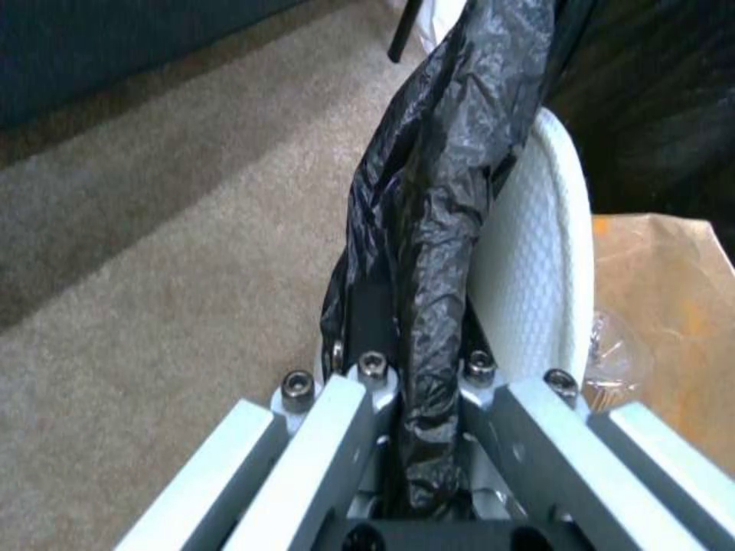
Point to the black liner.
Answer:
(436, 191)

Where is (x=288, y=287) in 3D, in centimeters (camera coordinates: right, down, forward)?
(-9.8, 1.2, 46.7)

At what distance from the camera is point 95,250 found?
1.289 feet

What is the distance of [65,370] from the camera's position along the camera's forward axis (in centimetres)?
34.9

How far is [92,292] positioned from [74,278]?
2.0 cm

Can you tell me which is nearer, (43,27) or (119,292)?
(43,27)

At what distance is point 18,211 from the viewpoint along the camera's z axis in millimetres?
377

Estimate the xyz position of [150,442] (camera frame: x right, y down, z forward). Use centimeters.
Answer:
(-20.8, 12.1, 35.7)

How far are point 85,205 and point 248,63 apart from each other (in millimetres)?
272

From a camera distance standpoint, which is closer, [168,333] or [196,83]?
[168,333]

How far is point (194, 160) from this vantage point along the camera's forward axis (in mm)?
473

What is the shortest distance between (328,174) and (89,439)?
0.368m

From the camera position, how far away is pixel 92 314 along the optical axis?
0.373m

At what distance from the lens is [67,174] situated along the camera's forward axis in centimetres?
40.7

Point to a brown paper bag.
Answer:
(674, 306)

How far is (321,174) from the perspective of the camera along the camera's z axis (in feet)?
1.792

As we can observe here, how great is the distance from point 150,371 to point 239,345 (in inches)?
3.48

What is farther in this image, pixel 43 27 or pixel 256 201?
pixel 256 201

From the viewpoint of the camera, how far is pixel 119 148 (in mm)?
439
